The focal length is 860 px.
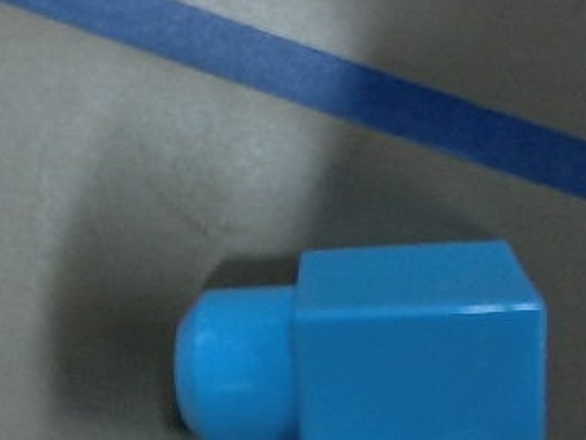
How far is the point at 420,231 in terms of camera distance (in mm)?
154

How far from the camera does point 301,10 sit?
143 millimetres

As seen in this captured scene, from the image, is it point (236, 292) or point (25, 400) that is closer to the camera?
point (236, 292)

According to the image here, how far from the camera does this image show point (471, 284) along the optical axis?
0.417 feet

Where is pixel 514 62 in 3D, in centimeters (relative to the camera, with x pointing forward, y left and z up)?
(14.4, -3.8, 2.7)

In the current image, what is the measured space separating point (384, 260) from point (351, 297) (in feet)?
0.048

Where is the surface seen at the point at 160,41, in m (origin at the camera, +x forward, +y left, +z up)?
(0.145, 0.022, 0.030)

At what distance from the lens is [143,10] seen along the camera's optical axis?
144mm

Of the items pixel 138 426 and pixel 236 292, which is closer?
pixel 236 292

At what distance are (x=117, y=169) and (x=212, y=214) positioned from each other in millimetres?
18

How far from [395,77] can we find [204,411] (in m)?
0.064

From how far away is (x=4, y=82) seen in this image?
14.8 centimetres

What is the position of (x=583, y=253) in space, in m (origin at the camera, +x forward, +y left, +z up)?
(0.154, -0.052, -0.006)

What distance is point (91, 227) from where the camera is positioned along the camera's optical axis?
15.5 centimetres

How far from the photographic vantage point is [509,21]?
0.142m

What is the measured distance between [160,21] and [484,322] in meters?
0.073

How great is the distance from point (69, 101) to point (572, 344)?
10.1cm

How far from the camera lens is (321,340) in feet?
0.405

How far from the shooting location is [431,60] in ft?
0.475

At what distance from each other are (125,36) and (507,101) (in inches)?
2.60
